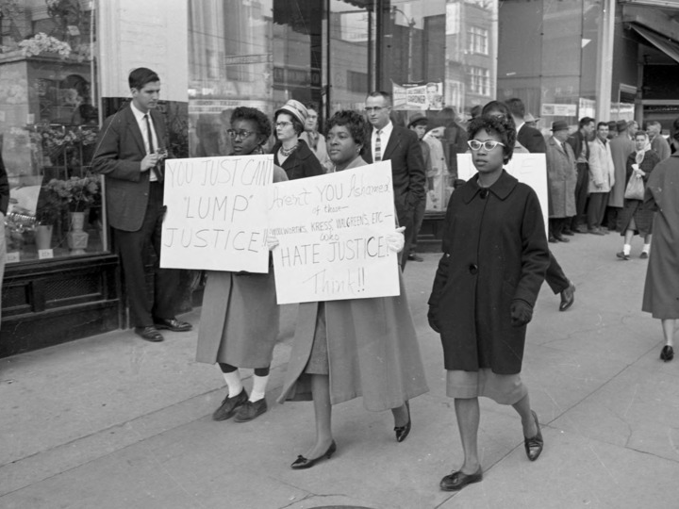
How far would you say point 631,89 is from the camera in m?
18.9

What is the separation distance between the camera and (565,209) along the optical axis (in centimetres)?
1290

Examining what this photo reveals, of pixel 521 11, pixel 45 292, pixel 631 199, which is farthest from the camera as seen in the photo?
pixel 521 11

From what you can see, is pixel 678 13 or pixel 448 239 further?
pixel 678 13

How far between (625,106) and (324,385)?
1597 cm

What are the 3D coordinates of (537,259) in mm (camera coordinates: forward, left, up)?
(3875, -952, -25)

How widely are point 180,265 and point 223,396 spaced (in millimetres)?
1010

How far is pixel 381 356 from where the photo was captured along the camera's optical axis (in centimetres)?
428

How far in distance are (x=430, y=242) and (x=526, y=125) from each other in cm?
309

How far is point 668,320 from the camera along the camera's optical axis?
640cm

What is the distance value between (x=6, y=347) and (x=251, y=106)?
413 centimetres

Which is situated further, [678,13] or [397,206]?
[678,13]

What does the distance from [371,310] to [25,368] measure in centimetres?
299

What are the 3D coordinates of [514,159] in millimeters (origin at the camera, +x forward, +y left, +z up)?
(6567, -1428, 774)

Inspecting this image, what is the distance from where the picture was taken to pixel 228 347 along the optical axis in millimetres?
4781

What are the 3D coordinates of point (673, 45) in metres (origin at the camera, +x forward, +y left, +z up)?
(19.54, -8.14, 5.08)

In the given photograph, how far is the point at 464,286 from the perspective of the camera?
3.94 metres

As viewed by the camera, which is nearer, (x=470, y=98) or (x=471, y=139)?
(x=471, y=139)

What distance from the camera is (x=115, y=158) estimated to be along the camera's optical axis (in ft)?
21.7

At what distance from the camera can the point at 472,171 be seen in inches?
270

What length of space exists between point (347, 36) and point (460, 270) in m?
8.11

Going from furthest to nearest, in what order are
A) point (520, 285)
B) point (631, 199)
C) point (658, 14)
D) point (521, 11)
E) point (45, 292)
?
point (658, 14)
point (521, 11)
point (631, 199)
point (45, 292)
point (520, 285)

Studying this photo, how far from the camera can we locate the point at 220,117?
8.50 m
